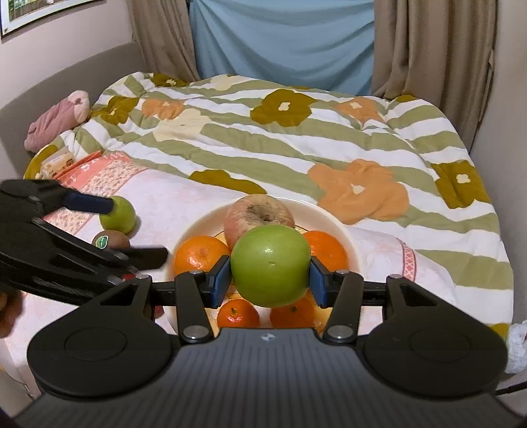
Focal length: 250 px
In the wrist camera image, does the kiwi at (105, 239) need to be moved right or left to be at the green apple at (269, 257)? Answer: right
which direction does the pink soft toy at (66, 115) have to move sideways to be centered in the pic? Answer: right
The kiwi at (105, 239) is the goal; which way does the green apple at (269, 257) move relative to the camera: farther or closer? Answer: farther
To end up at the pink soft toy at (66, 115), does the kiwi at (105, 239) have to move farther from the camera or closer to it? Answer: farther
